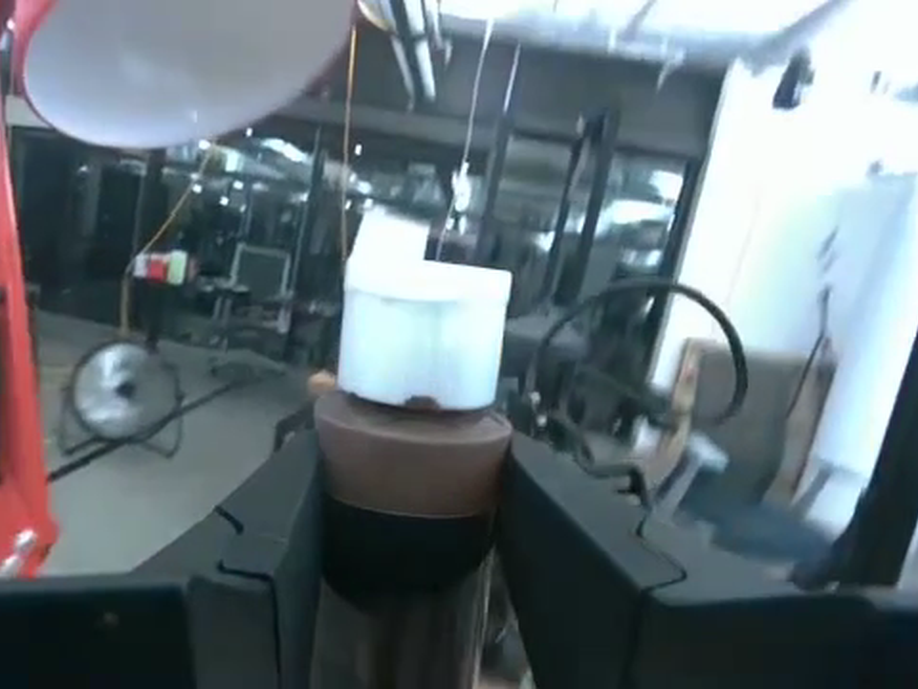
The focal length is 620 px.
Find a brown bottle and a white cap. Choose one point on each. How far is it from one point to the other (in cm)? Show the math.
Brown bottle: pixel (412, 469), depth: about 9.0 cm
White cap: pixel (421, 335), depth: about 9.1 cm
Gap across the image: about 2.0 cm
Depth gap = 9.1 - 9.0 = 0.1 cm
Straight-line distance = sqrt(gap across the image^2 + depth gap^2) = sqrt(2.0^2 + 0.1^2) = 2.0 cm
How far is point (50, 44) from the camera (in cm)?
21.3
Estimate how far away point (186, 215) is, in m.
4.968
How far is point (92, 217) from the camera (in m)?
5.014
